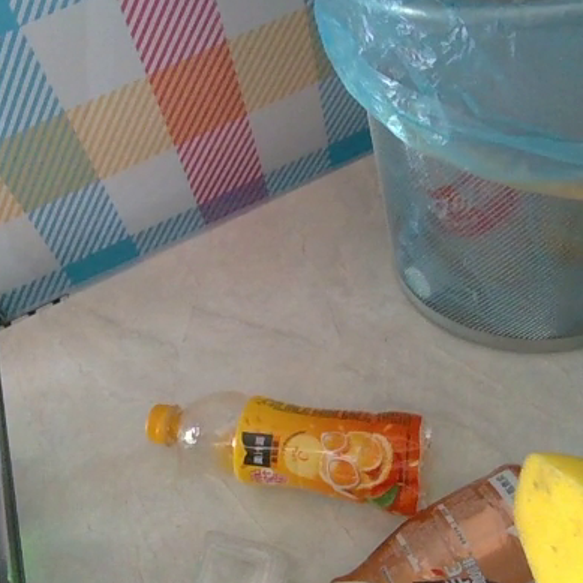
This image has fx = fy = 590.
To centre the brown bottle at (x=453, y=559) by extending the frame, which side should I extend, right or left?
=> right
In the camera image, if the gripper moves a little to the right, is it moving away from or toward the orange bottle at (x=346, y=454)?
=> toward
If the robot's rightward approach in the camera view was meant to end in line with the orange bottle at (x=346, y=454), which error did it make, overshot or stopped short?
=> stopped short
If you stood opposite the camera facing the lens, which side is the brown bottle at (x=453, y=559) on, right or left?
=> left
